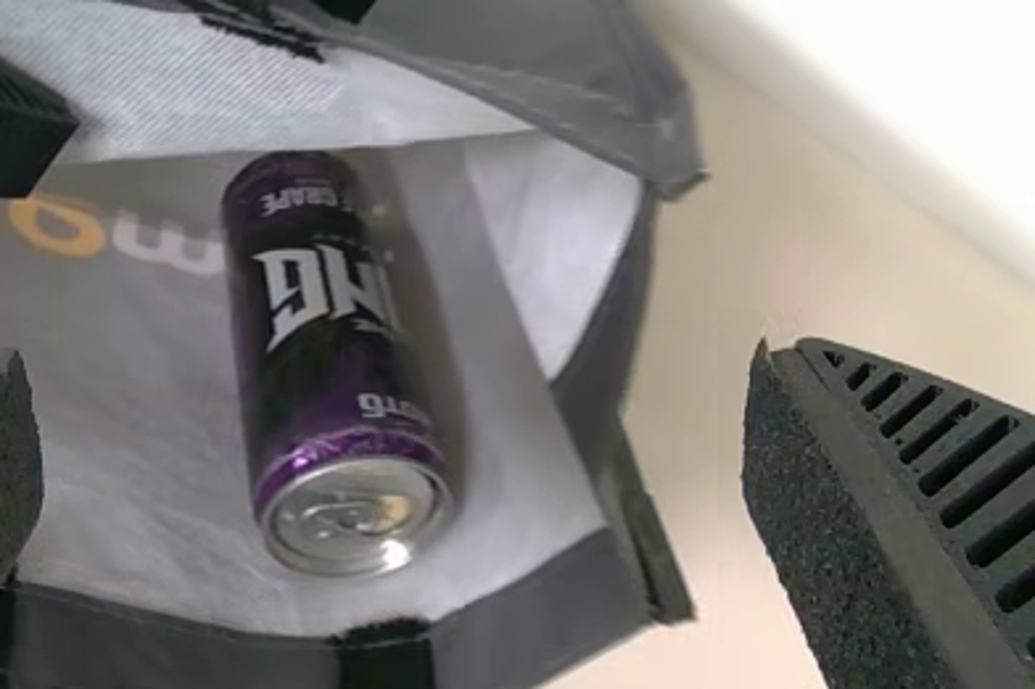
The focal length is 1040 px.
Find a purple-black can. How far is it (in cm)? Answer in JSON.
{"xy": [344, 455], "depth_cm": 27.9}
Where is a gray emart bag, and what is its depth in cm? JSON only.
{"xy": [532, 209], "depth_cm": 25.2}
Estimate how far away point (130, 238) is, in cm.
38.7
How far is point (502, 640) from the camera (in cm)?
28.0
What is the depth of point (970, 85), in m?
0.39
